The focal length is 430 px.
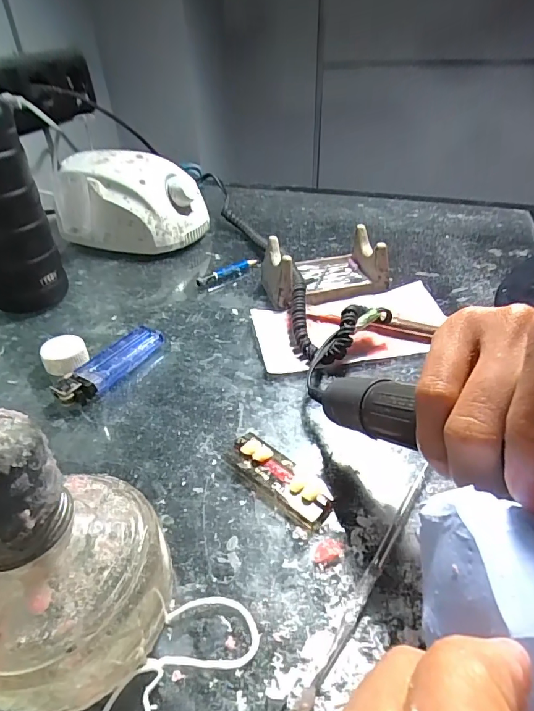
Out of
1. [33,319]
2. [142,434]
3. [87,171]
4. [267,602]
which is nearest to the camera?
[267,602]

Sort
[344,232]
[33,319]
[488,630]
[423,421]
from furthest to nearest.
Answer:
[344,232], [33,319], [423,421], [488,630]

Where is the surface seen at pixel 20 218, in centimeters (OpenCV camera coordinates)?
(-18.6, -10.4, 32.4)

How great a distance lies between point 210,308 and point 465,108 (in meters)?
0.780

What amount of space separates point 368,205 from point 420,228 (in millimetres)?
84

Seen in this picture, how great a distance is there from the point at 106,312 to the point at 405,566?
0.288 meters

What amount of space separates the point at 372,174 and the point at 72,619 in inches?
40.92

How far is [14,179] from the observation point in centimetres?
31.3

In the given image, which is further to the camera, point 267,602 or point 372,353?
point 372,353

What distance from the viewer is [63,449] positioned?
0.801ft

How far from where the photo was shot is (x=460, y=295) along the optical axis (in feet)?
1.210

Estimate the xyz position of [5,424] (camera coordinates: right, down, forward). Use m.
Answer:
(-0.074, 0.020, 0.122)

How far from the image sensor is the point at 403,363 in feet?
0.973

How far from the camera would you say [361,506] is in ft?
0.689

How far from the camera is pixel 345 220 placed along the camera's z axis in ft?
1.677

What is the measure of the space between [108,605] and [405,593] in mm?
117

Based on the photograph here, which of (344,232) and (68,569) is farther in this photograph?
(344,232)

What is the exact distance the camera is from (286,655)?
161 millimetres

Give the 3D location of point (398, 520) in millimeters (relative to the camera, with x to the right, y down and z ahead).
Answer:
(61, 77, 200)

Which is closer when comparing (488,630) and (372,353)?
(488,630)

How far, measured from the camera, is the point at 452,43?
598mm

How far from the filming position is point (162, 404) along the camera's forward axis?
0.271 meters

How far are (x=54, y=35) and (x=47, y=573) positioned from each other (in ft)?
2.523
